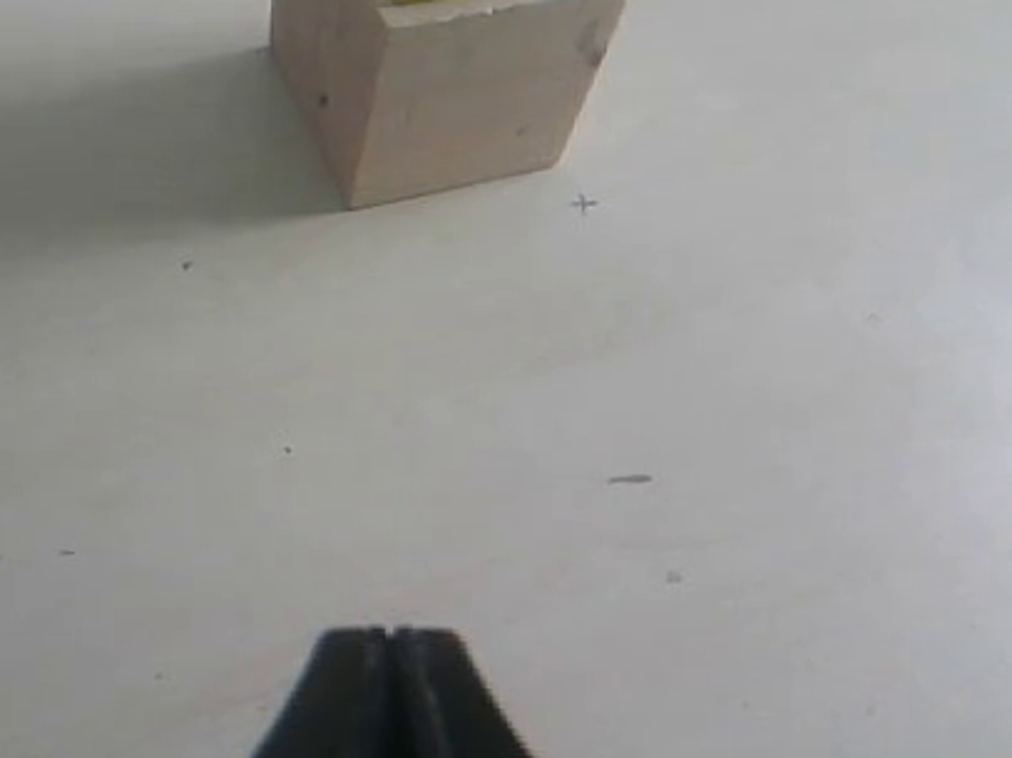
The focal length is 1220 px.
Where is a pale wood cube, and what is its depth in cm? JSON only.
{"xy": [456, 90], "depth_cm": 36.7}
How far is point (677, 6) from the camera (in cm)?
47.5
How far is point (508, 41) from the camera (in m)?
0.36
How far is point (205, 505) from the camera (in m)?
0.34
